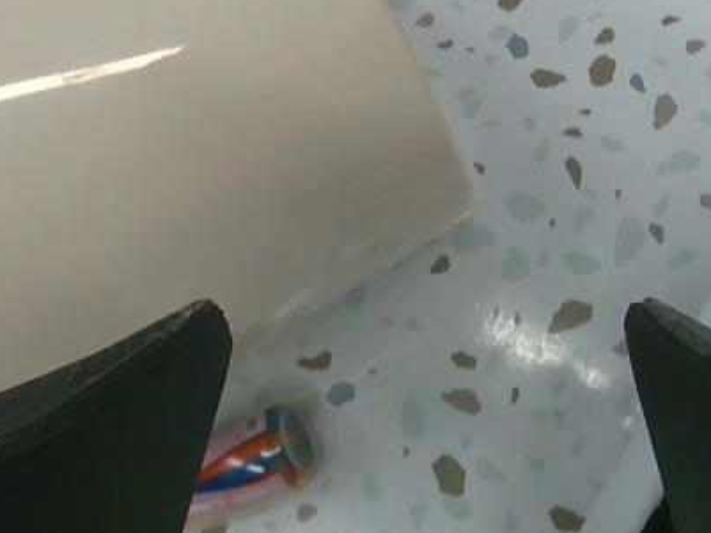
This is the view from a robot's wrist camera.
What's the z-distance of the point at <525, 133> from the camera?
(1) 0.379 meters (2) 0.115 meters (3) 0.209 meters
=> (1)
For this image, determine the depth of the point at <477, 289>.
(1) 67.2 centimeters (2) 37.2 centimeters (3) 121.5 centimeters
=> (2)
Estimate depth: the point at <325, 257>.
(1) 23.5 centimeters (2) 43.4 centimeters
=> (1)
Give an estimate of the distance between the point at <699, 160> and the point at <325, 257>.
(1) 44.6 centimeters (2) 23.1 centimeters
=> (2)
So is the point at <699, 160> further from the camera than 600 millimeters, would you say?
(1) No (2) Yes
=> (1)
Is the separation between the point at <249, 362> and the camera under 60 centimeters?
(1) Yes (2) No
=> (1)
